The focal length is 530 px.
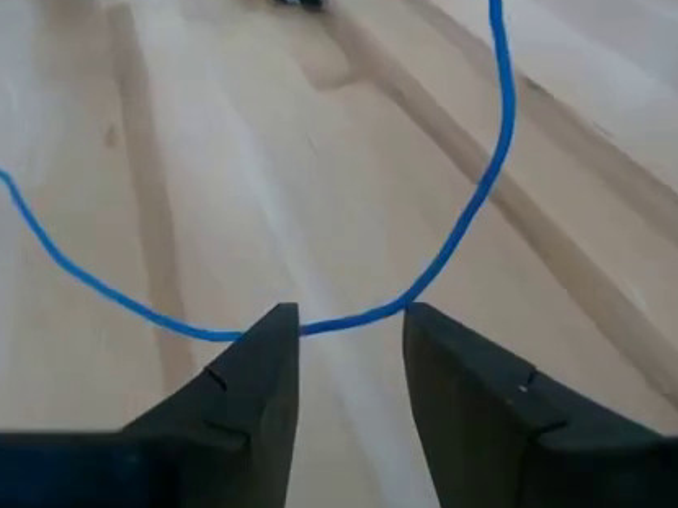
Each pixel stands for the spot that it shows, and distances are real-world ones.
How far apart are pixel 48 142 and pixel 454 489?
22.5 cm

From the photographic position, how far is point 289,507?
12.4 cm

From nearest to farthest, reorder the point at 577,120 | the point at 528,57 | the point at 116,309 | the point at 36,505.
the point at 36,505
the point at 116,309
the point at 577,120
the point at 528,57

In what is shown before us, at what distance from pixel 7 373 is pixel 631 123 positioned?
0.780 feet

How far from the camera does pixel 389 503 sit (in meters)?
0.124

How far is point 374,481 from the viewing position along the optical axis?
127mm

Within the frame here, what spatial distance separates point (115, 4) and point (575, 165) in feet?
0.964

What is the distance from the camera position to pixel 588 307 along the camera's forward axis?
0.156 m

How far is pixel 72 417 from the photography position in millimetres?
141

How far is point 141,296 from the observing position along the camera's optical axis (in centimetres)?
16.7

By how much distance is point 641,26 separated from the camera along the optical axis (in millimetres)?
259

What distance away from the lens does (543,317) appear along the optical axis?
0.155 m

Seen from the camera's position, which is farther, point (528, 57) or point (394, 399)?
point (528, 57)

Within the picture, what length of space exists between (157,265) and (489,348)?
0.126 metres

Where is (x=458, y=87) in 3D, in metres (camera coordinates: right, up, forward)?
(0.052, 0.074, 0.235)

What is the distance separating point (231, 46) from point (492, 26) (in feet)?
0.443

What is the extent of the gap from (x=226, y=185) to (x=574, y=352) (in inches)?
5.16

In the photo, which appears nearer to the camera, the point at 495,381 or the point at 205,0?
the point at 495,381

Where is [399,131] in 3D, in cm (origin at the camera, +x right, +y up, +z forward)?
(2.4, 5.0, 21.6)

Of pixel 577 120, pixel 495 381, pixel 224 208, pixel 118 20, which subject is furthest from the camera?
pixel 118 20

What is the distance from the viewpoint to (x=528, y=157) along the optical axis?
201mm

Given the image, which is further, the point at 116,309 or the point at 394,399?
the point at 116,309

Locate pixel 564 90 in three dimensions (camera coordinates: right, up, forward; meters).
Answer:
(0.096, 0.070, 0.228)
